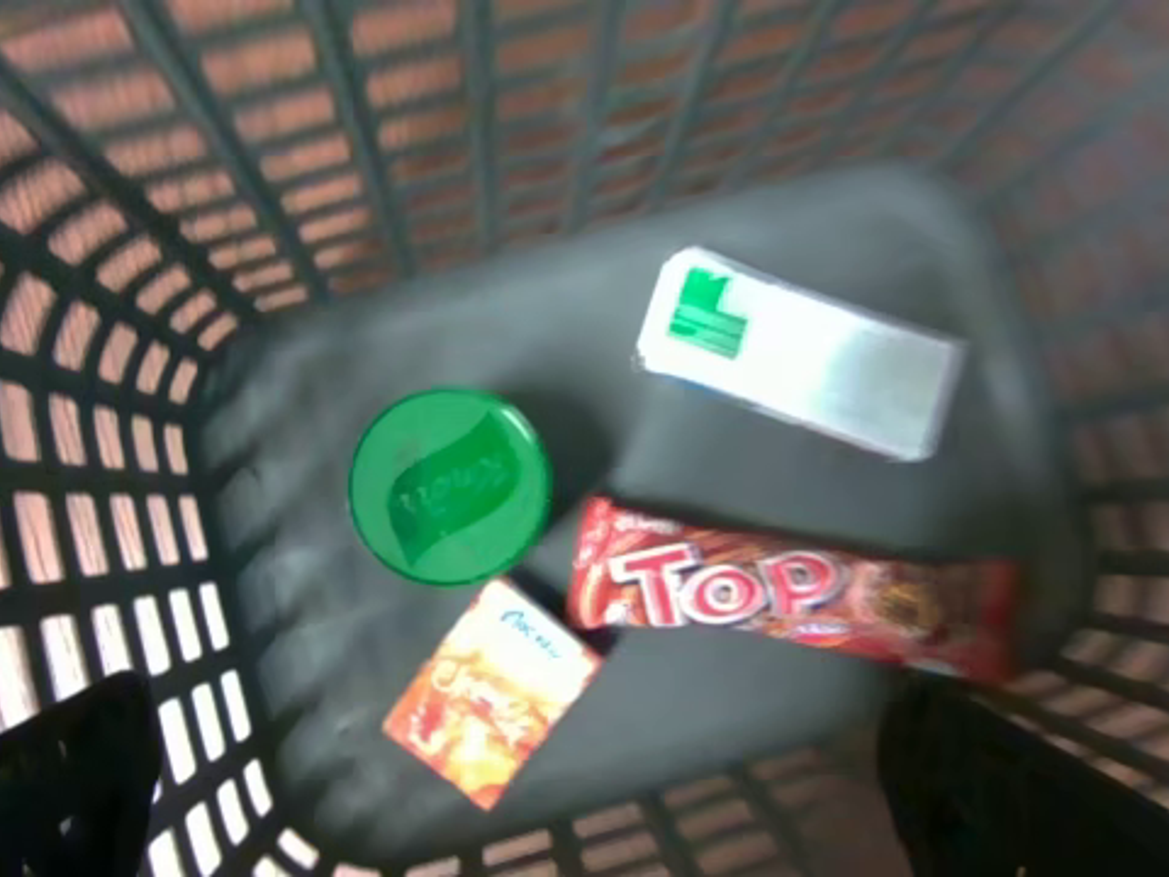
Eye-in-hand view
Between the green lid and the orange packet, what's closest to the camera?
green lid
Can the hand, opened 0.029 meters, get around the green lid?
no
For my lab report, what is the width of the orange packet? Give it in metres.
0.071
